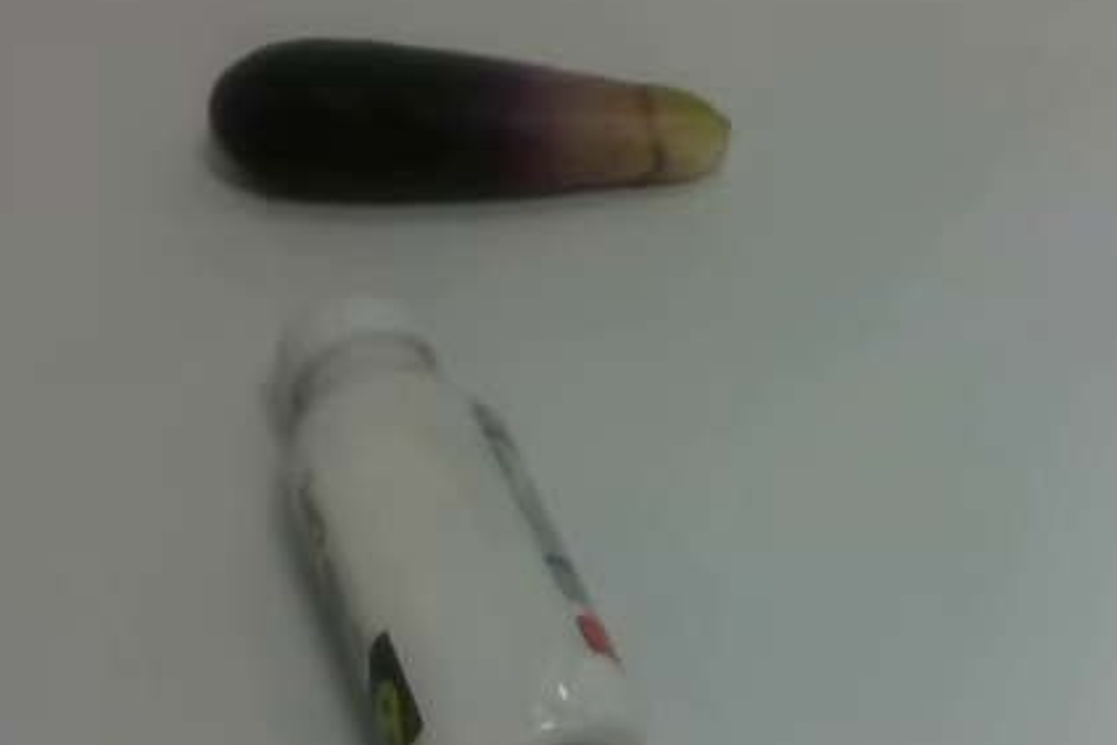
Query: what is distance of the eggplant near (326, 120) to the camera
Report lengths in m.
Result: About 0.478 m.
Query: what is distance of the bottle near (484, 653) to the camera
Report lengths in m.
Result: About 0.372 m.
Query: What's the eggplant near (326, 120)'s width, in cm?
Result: About 4.2 cm.
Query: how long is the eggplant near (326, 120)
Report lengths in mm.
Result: About 155 mm.
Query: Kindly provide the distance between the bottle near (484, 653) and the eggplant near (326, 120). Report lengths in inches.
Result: About 7.7 in.
